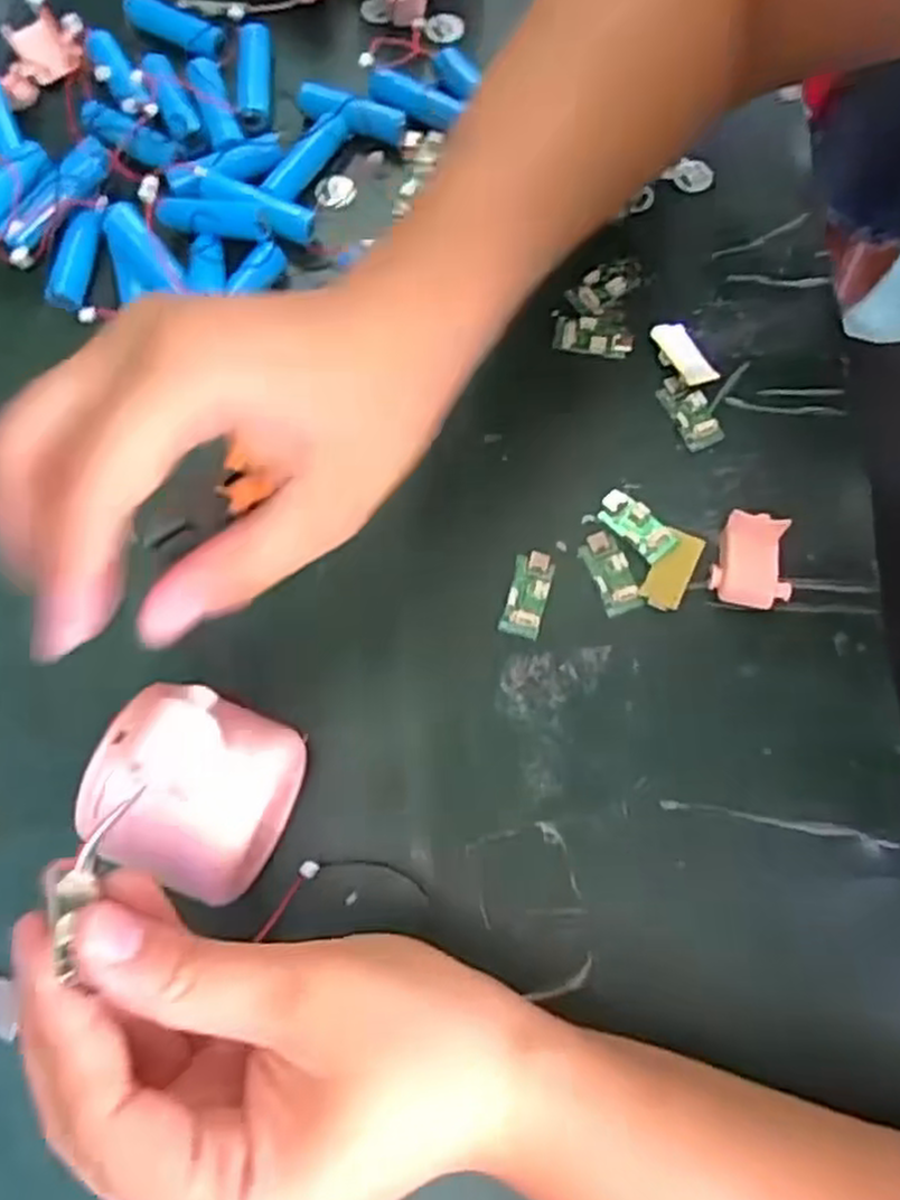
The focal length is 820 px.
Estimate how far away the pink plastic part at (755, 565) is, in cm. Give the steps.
Endpoints: (750, 512), (750, 609)
Physical span ≈ 3.6 cm
Span in the image = 609 - 512 = 97 px
Depth = focal length × physical span / span in the image = 820 × 3.6 / 97 = 30.4 cm
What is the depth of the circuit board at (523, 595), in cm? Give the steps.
Endpoints: (540, 551), (516, 636)
Physical span ≈ 3.3 cm
Span in the image = √((540 - 516)² + (636 - 551)²) = 88 px
Depth = focal length × physical span / span in the image = 820 × 3.3 / 88 = 30.8 cm
